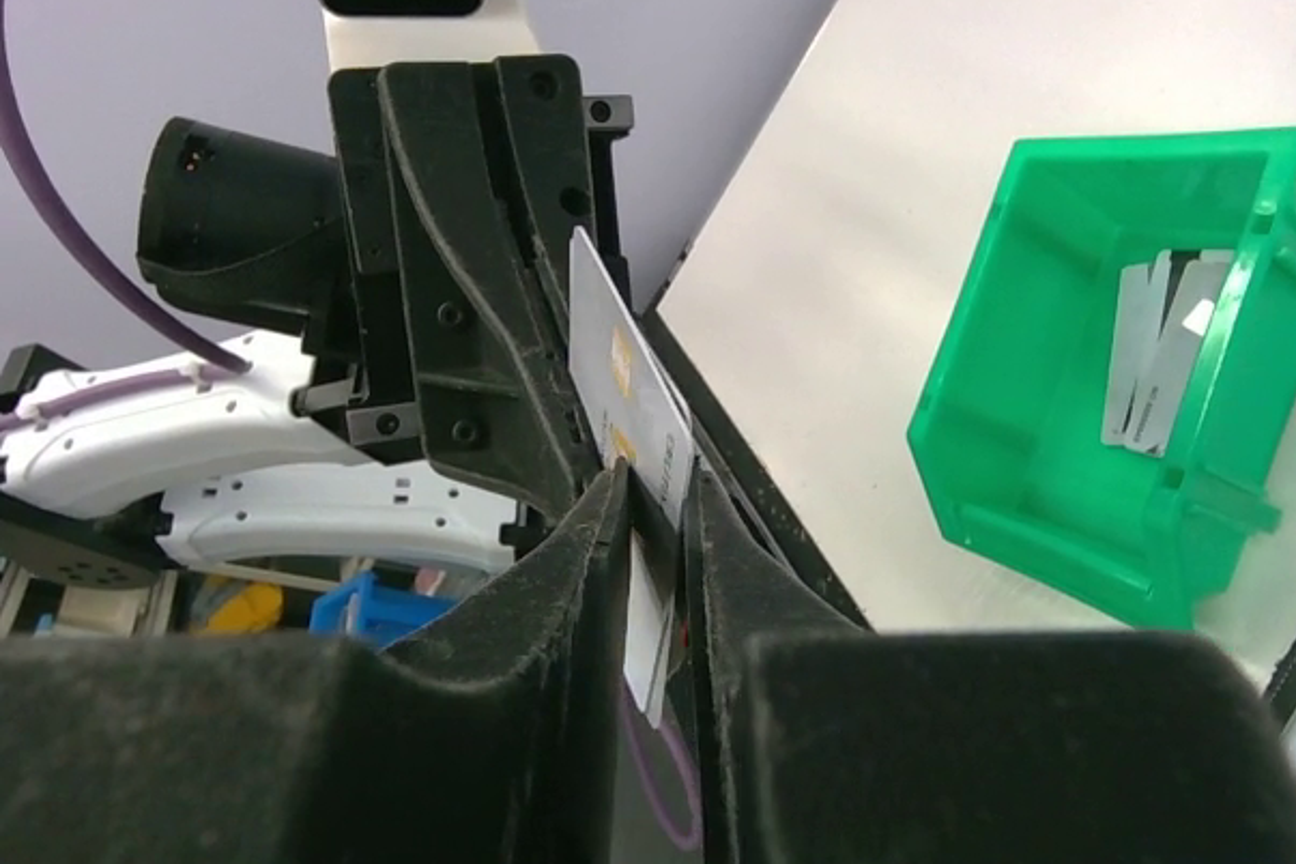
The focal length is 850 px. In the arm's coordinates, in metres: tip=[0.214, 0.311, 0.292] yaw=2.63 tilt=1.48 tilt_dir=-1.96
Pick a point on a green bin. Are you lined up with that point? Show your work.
Green bin: pixel (996, 501)
Going straight down, the gripper lands at: (1281, 679)
Offset right in the image ≈ -0.089 m
Offset up in the image ≈ 0.095 m
Image right, in the arm's axes = (cos(yaw), sin(yaw)) = (cos(2.63), sin(2.63)) = (-0.872, 0.490)
Image up, in the arm's axes = (-sin(yaw), cos(yaw)) = (-0.490, -0.872)
Move = offset right × image right + offset up × image up = -0.089 × (-0.872, 0.490) + 0.095 × (-0.490, -0.872) = (0.031, -0.126) m
Target = tip + move = (0.214, 0.311) + (0.031, -0.126) = (0.245, 0.185) m
Length of the move = √(0.031² + (-0.126)²) = 0.130 m
Lined up (within 0.02 m)? 0.130 ≥ 0.02, so no
